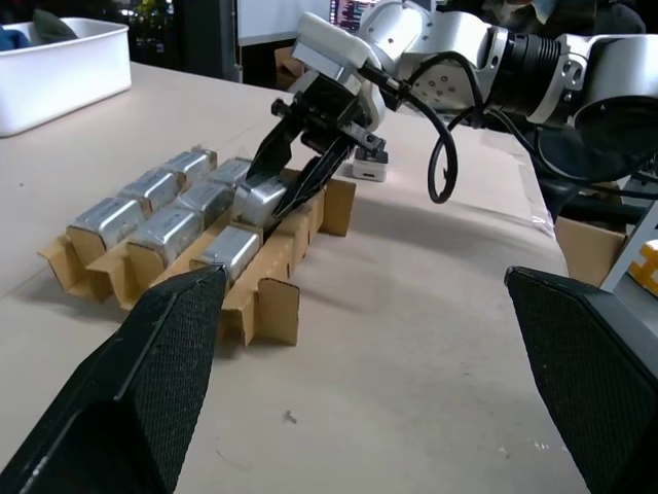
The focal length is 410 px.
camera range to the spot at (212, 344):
4 inches
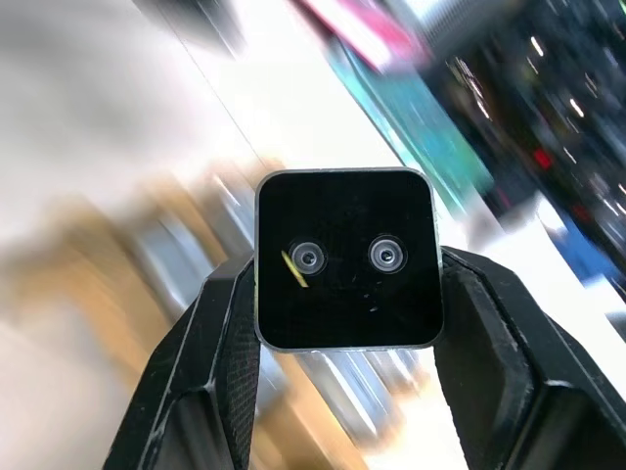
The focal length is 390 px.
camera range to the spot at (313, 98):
17 inches
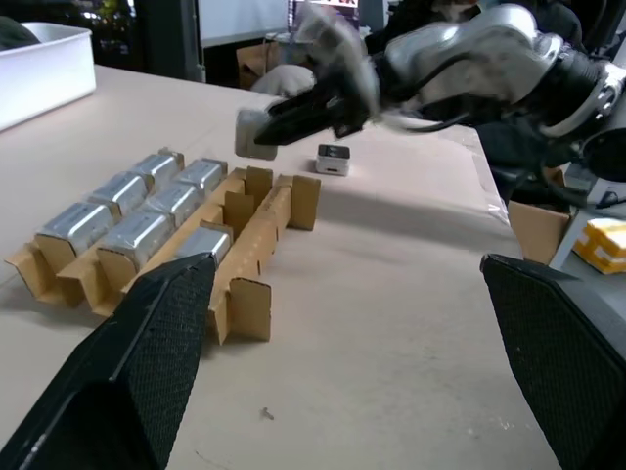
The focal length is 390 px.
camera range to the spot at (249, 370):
9 inches
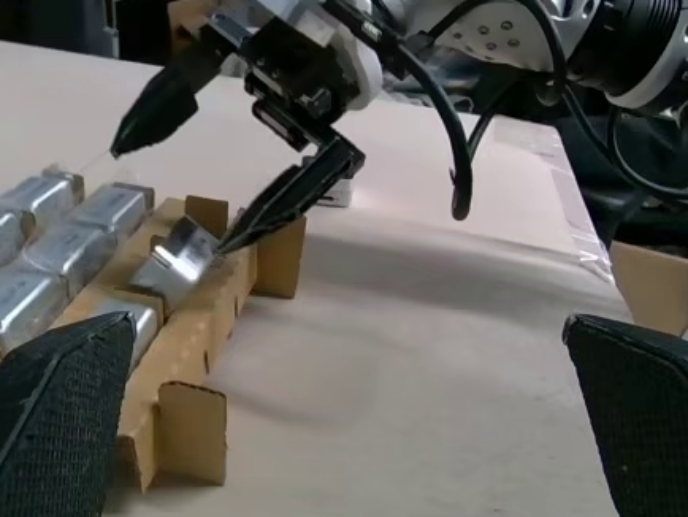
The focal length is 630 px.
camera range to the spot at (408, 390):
12 inches
